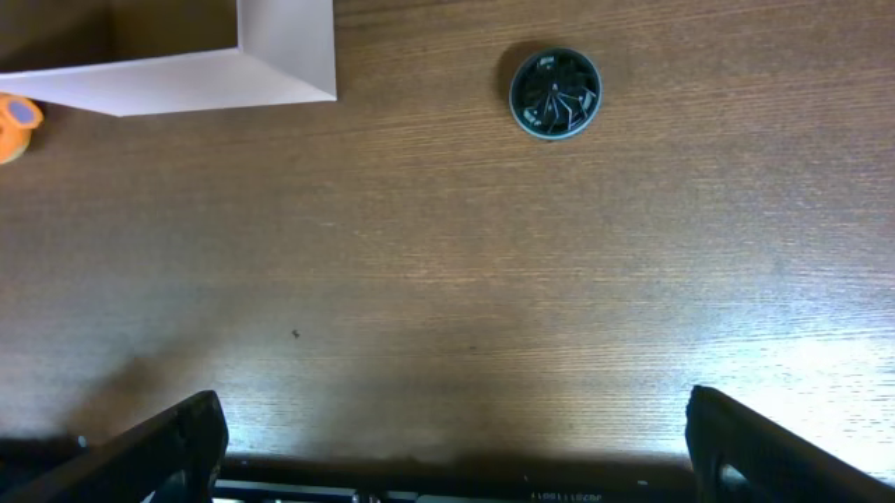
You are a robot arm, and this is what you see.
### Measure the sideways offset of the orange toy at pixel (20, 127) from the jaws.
33.3 centimeters left

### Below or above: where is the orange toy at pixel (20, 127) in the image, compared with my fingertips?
Above

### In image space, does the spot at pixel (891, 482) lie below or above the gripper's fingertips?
Below

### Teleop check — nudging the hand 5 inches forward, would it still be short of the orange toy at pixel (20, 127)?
Yes

